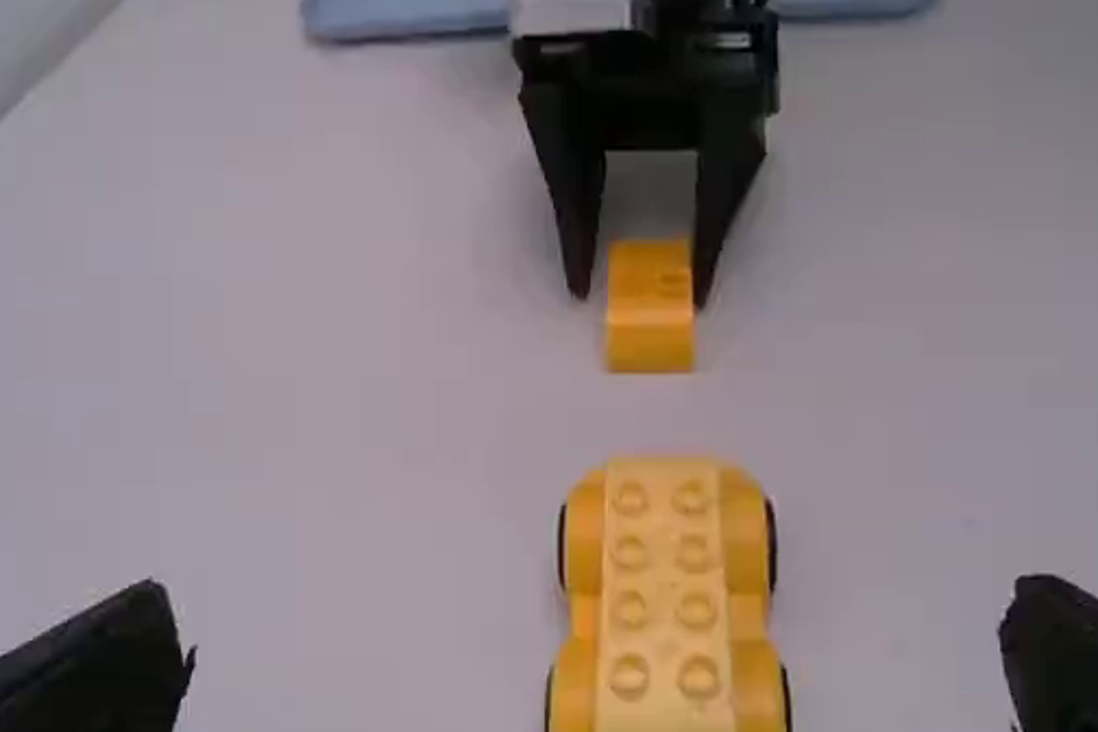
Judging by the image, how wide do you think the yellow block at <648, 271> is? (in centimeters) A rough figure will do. 3
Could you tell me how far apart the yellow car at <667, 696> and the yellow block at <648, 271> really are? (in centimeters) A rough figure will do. 16
